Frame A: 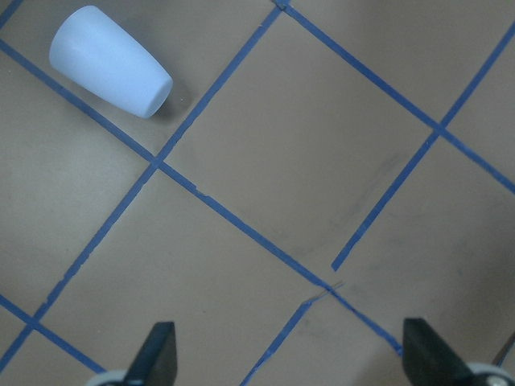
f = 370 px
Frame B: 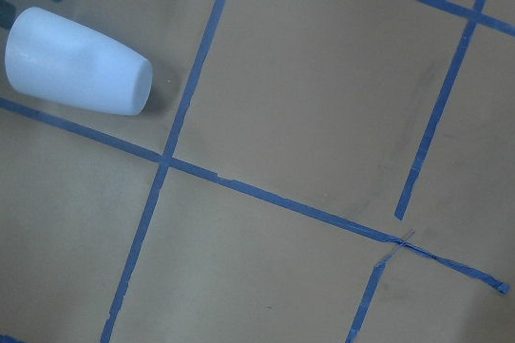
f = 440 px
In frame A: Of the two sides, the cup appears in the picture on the left.
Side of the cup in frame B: left.
